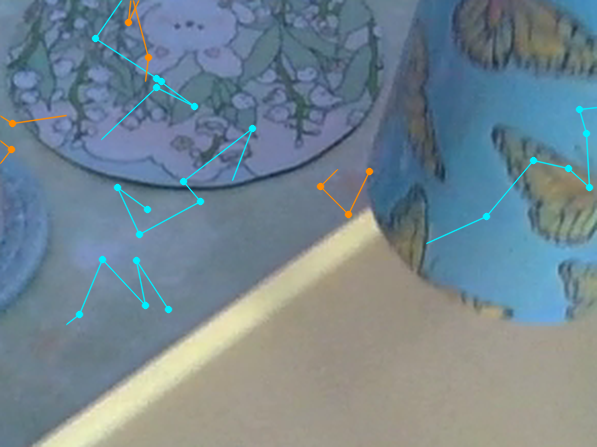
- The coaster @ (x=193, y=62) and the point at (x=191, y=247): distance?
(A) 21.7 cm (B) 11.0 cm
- B
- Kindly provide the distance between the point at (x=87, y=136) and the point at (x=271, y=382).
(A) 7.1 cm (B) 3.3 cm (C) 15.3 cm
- C
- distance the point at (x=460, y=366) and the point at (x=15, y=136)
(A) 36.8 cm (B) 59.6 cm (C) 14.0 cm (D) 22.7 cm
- D
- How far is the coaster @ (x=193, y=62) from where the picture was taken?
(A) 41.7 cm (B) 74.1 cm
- A
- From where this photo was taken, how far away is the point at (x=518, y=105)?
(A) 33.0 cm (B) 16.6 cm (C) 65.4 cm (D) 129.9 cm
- B
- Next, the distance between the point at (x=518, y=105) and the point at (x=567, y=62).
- 1.5 cm
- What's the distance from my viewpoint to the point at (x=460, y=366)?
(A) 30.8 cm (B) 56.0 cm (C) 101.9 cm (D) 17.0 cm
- A
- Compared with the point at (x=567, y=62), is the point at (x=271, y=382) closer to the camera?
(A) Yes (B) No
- B
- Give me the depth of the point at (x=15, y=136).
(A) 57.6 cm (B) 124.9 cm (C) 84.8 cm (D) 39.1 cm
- D
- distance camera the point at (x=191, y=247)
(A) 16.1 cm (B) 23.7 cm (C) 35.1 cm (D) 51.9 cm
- C
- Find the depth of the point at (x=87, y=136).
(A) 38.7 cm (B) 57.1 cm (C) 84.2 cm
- A
